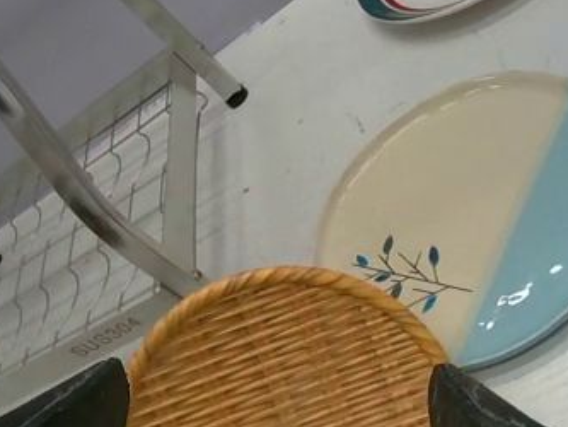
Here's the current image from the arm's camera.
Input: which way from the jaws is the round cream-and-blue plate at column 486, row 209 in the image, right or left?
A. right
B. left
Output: A
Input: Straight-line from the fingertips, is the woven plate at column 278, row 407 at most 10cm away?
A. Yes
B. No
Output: B
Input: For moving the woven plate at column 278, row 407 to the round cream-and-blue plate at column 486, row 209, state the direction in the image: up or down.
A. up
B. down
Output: A
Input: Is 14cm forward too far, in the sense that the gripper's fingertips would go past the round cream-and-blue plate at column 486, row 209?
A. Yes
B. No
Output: B
